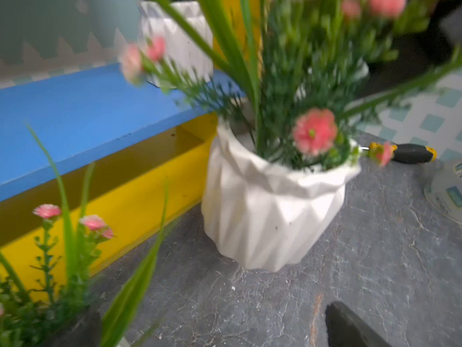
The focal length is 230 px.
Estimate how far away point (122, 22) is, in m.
0.51
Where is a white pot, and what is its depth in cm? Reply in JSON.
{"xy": [270, 207], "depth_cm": 11.7}
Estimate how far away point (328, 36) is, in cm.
7.7
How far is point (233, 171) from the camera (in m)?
0.12
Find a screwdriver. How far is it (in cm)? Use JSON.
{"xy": [412, 154], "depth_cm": 40.9}
